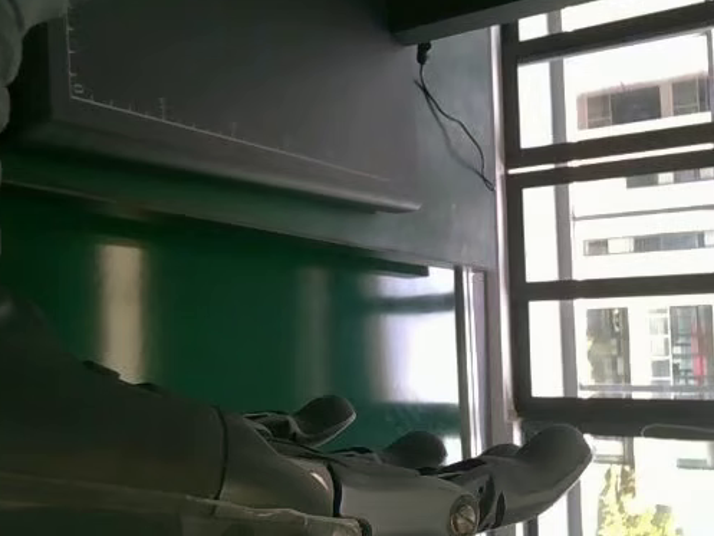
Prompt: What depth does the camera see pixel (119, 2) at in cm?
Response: It's roughly 30.6 centimeters from the lens.

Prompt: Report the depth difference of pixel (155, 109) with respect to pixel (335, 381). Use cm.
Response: Roughly -28.2 centimeters.

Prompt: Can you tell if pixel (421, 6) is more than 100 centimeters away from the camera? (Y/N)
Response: N

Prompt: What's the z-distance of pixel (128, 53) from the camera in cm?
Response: It's 30.8 centimeters away.

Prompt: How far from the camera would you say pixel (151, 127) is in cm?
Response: Pixel (151, 127) sits about 31.7 centimeters away.

